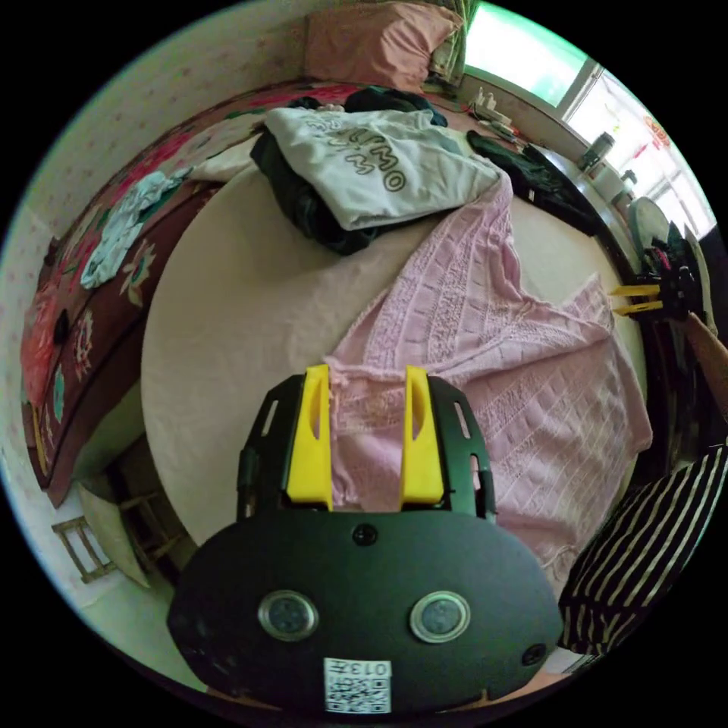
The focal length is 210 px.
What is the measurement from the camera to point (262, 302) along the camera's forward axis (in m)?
0.181

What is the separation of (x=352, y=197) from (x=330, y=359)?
14.0cm

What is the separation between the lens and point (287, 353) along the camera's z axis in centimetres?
17.6

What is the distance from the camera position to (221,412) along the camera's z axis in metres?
0.163

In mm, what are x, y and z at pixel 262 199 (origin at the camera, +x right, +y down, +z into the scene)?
(-136, -220, 201)

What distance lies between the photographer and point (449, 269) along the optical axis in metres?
0.192

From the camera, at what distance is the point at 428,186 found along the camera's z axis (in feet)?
0.564

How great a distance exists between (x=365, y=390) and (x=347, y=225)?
5.45 inches

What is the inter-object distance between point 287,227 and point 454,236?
0.182m

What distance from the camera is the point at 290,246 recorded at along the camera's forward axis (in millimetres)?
192

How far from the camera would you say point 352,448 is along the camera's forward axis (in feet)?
0.537

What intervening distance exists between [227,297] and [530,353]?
31.9cm

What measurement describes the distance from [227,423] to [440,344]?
8.06 inches

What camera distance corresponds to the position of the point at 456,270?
0.633 feet

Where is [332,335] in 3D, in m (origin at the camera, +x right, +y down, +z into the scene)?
(-0.030, -0.030, 0.180)

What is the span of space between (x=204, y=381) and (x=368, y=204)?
0.218 metres

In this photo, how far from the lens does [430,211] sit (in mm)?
189

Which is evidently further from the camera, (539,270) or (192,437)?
(539,270)

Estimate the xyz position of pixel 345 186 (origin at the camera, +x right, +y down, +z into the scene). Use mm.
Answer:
(-19, -157, 141)

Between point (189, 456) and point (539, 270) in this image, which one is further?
point (539, 270)
